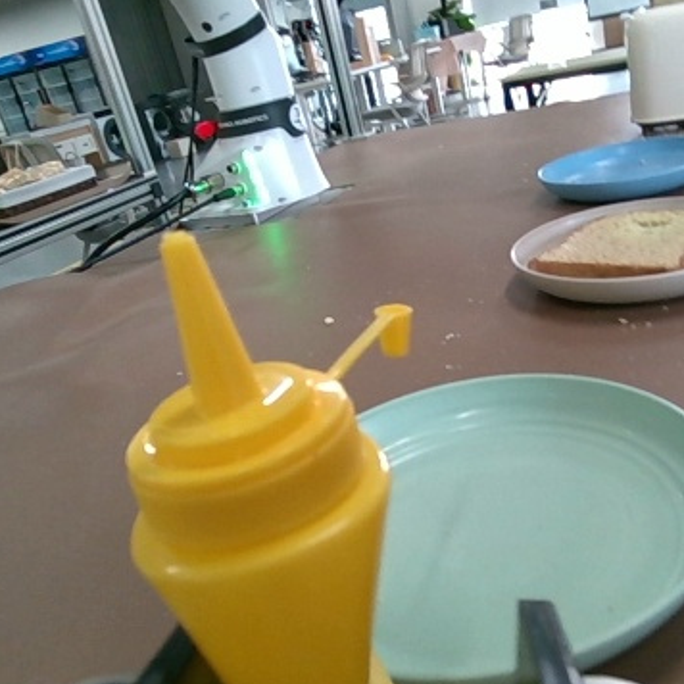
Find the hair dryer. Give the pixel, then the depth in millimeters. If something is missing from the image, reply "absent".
absent
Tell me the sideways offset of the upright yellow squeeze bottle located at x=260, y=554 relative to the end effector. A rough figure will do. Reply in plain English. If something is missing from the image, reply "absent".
The left/right displacement of the upright yellow squeeze bottle located at x=260, y=554 relative to the tool tip is 14 mm to the left.
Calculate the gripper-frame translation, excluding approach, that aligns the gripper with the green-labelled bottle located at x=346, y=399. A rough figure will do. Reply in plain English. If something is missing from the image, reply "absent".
absent
